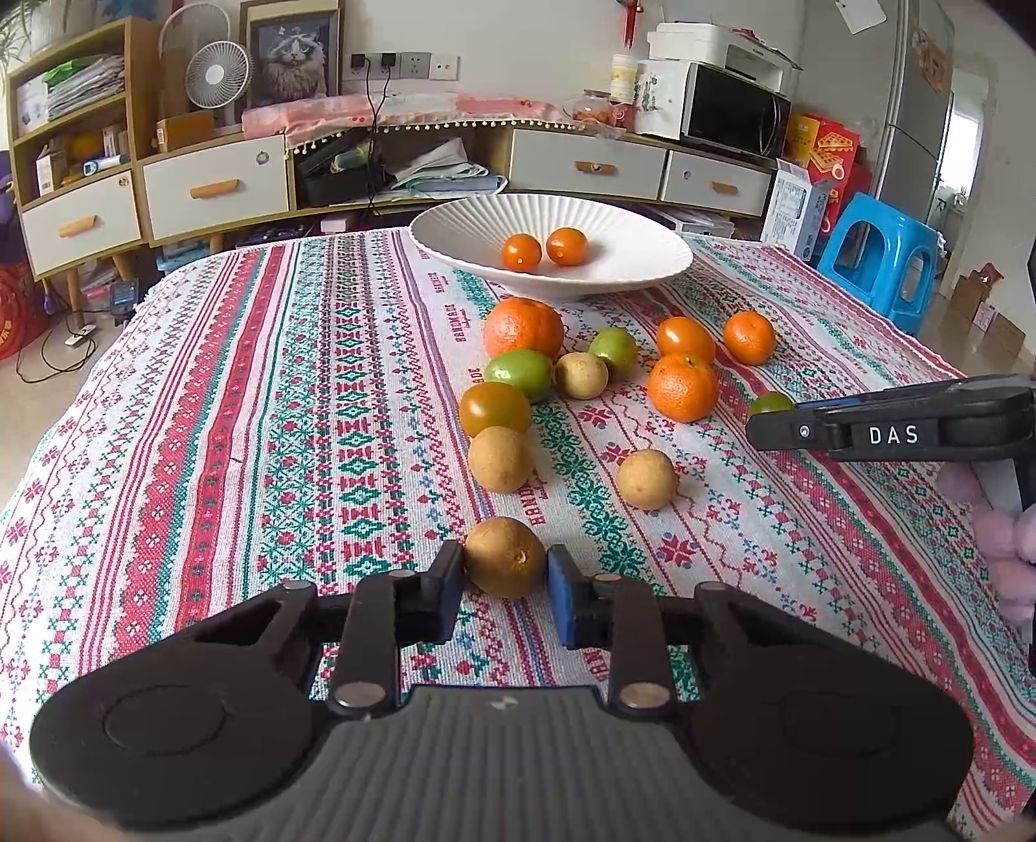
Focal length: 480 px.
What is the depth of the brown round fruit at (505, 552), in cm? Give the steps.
Physical size ~ 2.6 cm
Endpoints: (502, 517), (510, 599)
Size in the image = sqrt((510 - 502)**2 + (599 - 517)**2) = 82 px
Distance from the camera = focal length * physical size / size in the image = 480 * 2.6 / 82 = 15.2 cm
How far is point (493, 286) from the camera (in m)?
0.345
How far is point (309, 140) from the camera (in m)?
0.867
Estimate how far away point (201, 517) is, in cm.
17.1
